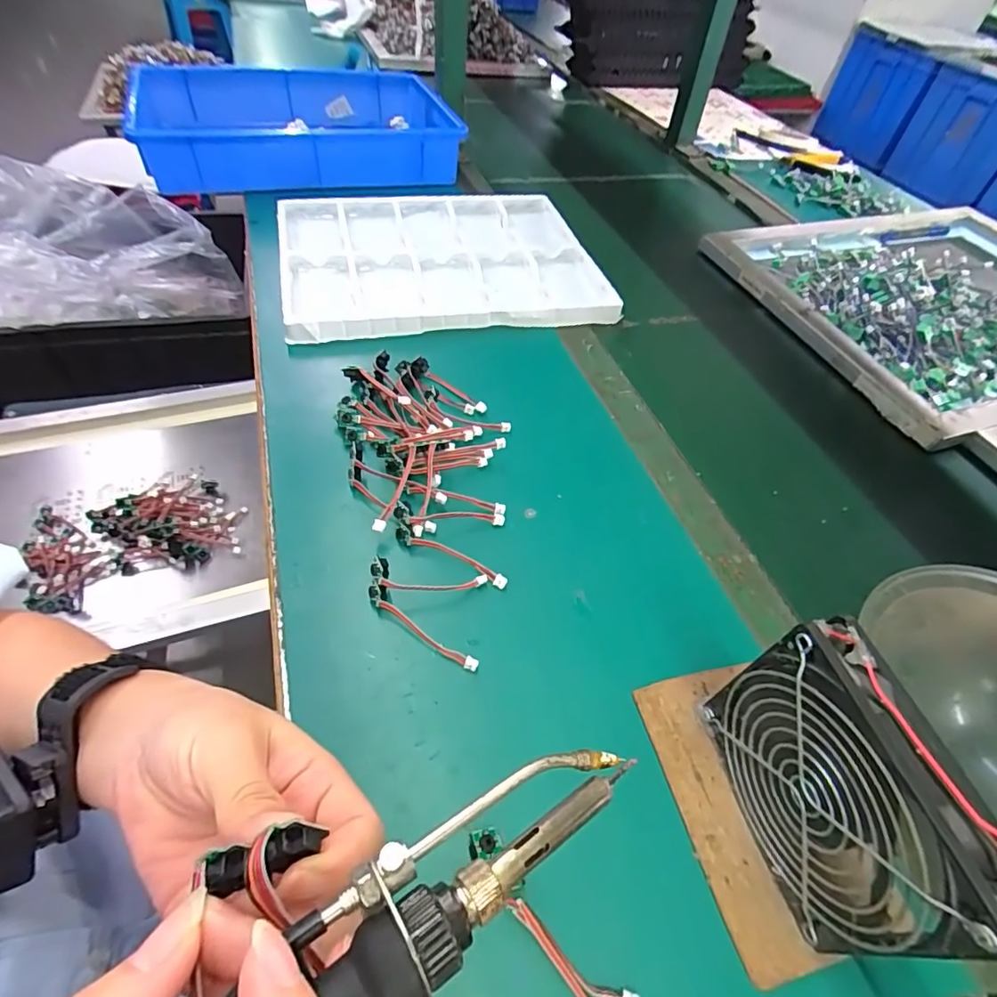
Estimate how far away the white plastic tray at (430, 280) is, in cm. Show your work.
Edge pixels: (281, 312), (614, 289)
Actual size: about 40.6 cm
Apparent size = sqrt((614 - 281)^2 + (312 - 289)^2) = 334 px
Focal length: about 530 px
Distance from the camera = focal length * actual size / apparent size = 530 * 40.6 / 334 = 64.4 cm
